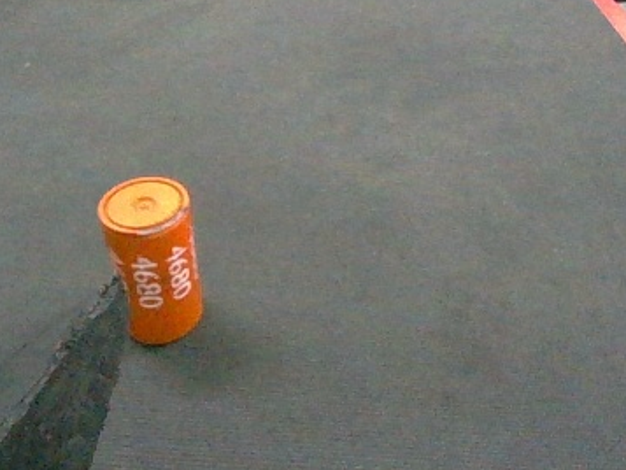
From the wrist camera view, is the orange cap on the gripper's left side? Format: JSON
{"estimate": true}
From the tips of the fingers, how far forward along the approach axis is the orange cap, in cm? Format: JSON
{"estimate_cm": 19.7}
